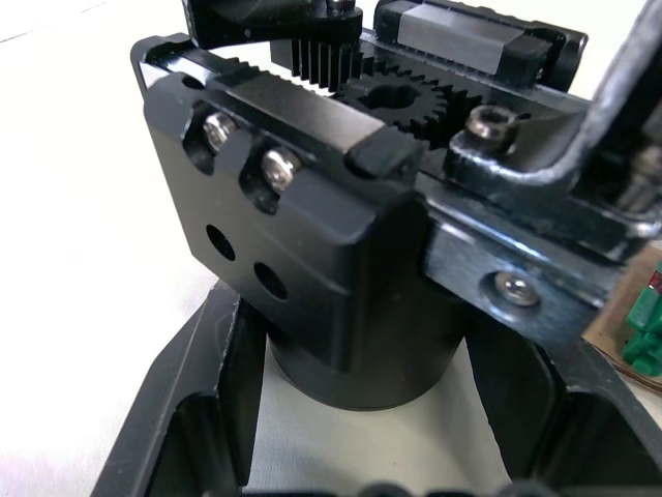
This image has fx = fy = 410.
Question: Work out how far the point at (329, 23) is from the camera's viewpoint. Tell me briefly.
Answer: The estimated depth of the point at (329, 23) from the camera is 2.5 in.

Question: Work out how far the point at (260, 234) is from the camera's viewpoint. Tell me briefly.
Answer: The estimated depth of the point at (260, 234) from the camera is 2.0 in.

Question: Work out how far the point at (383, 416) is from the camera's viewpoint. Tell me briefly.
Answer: The estimated depth of the point at (383, 416) from the camera is 3.3 in.

